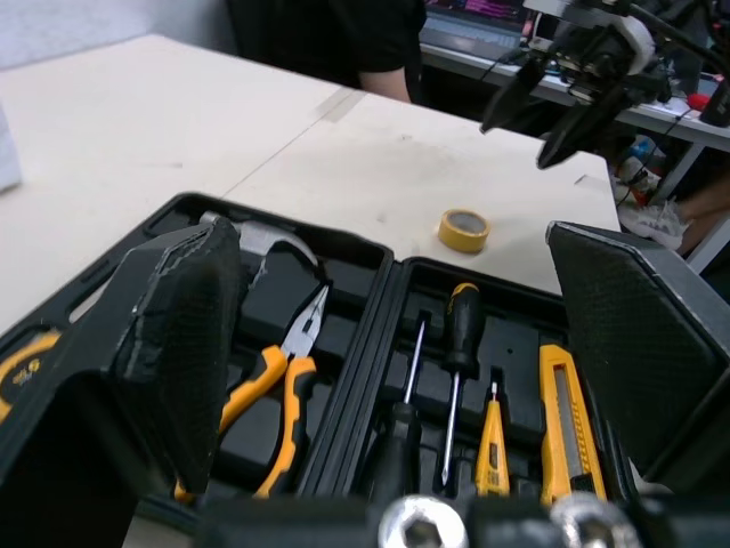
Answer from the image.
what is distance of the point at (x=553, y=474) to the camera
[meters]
0.230
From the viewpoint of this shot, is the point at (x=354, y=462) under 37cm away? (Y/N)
Y
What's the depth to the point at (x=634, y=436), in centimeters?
7.0
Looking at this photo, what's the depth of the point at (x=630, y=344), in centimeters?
7.0
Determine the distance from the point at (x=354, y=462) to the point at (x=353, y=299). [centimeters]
11.3
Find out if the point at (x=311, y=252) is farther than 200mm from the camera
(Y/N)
Y
